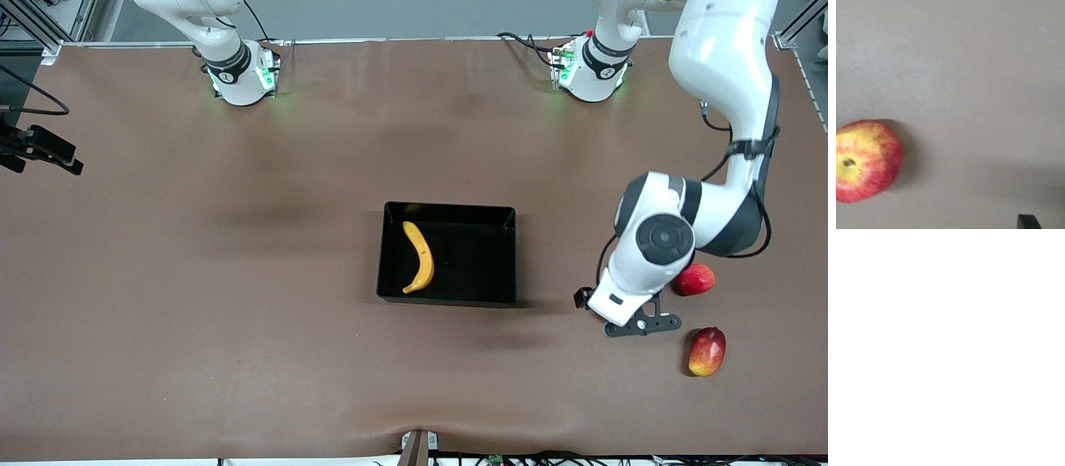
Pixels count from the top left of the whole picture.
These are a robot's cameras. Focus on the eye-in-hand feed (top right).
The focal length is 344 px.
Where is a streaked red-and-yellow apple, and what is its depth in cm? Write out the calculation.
Pixel: (859, 161)
Endpoints: (844, 125), (874, 195)
Size in the image = sqrt((874 - 844)**2 + (195 - 125)**2) = 76 px
Actual size ~ 6.4 cm
Depth = focal length * actual size / size in the image = 344 * 6.4 / 76 = 29.0 cm
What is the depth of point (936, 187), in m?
0.336
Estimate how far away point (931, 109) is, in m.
0.332
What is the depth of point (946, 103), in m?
0.329
